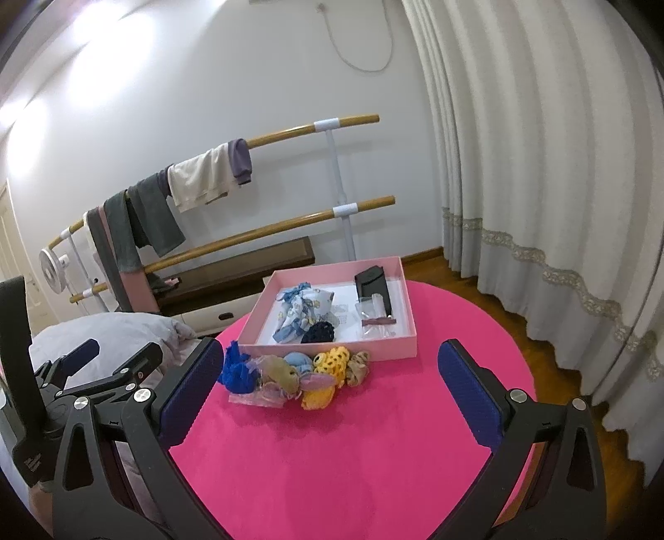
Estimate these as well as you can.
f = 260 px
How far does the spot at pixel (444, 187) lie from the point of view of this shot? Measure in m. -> 1.570 m
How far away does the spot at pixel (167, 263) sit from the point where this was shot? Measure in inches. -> 49.8 in
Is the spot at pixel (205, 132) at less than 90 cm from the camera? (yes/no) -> no
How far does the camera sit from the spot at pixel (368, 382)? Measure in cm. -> 33.5 cm
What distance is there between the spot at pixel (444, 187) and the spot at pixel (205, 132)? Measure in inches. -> 62.4 in
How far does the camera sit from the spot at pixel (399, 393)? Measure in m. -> 0.307 m
